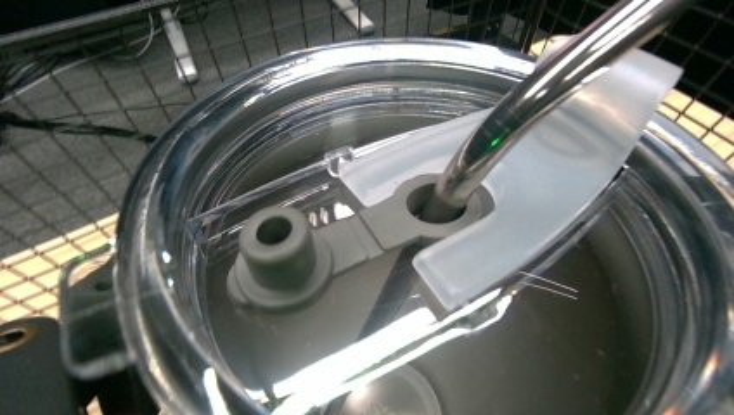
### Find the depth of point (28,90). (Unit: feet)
~4.6 feet

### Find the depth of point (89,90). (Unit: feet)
~4.6 feet

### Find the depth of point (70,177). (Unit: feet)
~3.8 feet

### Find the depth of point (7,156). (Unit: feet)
~3.9 feet

